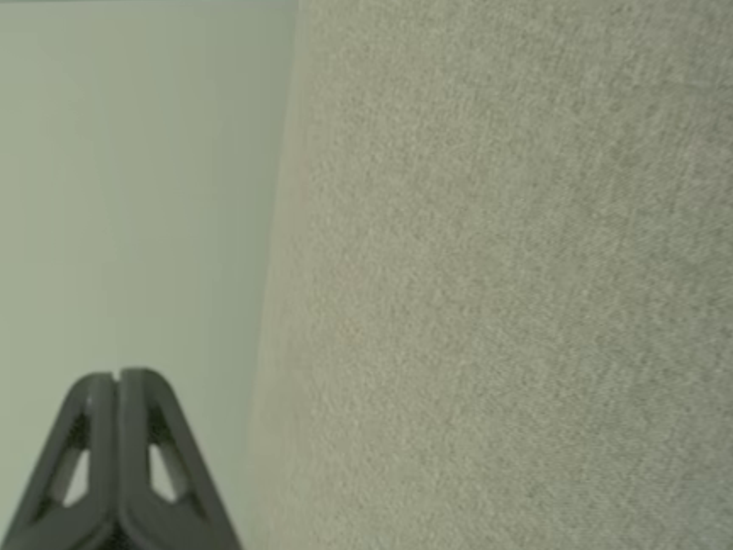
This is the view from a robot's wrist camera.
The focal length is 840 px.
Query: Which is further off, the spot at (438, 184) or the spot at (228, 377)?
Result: The spot at (228, 377)
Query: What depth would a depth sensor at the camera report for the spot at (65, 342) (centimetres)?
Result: Approx. 87.4 cm
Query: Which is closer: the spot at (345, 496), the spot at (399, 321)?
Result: The spot at (399, 321)
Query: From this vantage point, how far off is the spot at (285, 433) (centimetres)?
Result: Approx. 47.1 cm
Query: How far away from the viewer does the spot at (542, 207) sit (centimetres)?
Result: Approx. 24.3 cm
